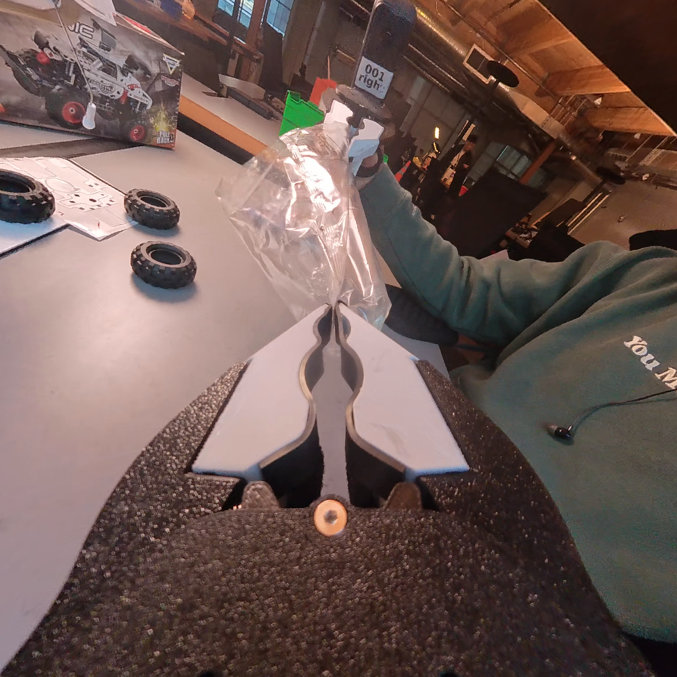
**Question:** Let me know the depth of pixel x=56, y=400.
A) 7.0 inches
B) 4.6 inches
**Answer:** A

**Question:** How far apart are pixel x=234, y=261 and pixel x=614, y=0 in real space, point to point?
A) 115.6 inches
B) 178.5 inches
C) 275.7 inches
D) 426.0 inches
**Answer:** B

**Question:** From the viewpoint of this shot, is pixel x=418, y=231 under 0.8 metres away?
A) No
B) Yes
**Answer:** B

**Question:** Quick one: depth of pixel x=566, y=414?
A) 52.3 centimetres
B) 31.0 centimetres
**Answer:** B

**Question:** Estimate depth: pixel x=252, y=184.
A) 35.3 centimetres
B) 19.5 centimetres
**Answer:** B

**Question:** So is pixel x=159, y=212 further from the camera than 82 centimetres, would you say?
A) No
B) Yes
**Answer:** A

